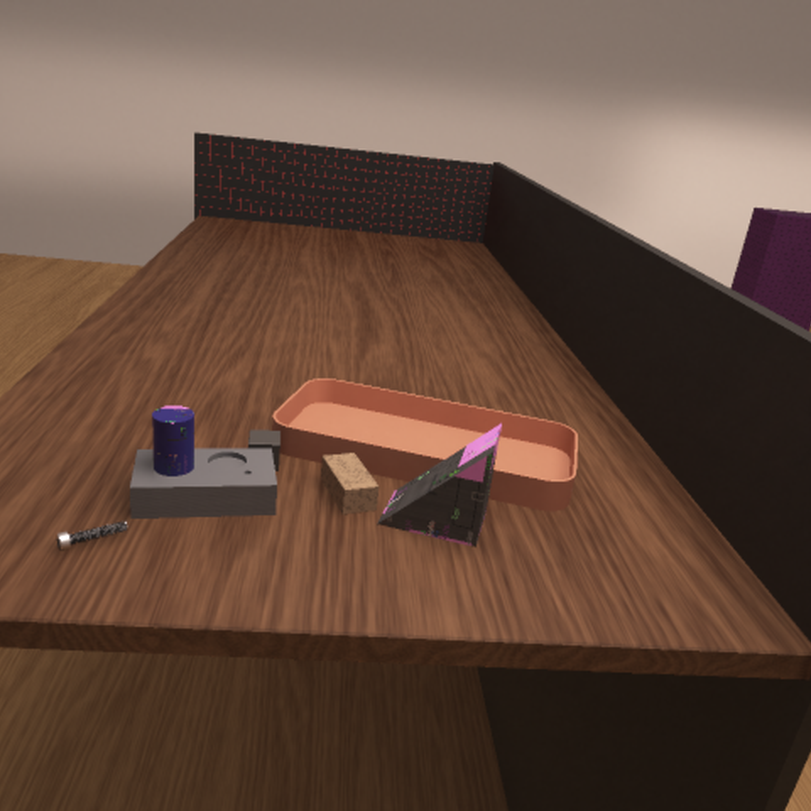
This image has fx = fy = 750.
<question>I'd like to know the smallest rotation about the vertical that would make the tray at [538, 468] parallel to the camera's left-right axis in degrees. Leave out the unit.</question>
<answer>13</answer>
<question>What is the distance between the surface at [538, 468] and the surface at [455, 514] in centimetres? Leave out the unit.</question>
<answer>20.5</answer>
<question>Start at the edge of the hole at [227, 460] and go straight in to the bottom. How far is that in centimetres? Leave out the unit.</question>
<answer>0.6</answer>
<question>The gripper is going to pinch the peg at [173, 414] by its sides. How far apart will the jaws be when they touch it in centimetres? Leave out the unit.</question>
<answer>3.9</answer>
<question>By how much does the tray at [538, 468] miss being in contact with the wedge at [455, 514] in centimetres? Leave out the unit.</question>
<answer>2.6</answer>
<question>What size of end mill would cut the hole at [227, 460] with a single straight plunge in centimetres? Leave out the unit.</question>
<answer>3.9</answer>
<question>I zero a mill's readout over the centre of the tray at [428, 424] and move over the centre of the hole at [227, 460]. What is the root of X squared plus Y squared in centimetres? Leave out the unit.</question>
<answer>24.9</answer>
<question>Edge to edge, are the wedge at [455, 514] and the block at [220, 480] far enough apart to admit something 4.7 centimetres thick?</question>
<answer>Yes</answer>
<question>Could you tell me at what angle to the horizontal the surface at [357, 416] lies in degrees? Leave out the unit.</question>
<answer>2</answer>
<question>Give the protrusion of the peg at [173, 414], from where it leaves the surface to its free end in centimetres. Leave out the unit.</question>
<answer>5.7</answer>
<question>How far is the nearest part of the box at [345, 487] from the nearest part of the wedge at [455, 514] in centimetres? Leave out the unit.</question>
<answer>0.7</answer>
